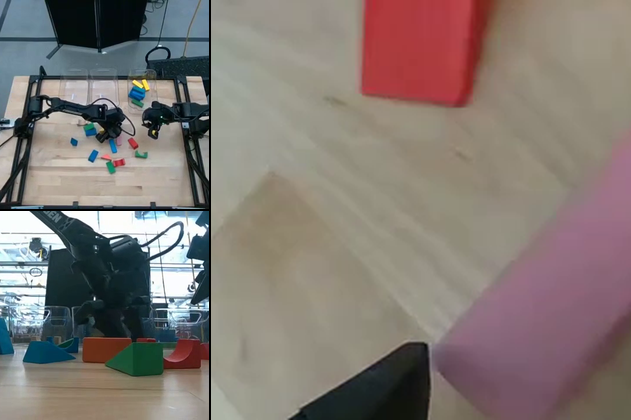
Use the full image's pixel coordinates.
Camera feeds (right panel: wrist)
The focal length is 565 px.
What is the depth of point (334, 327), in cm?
13.6
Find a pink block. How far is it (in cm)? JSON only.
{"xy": [606, 276], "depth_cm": 11.4}
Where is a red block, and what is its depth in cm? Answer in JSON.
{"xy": [428, 24], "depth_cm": 13.3}
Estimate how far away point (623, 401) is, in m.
0.12
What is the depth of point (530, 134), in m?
0.13
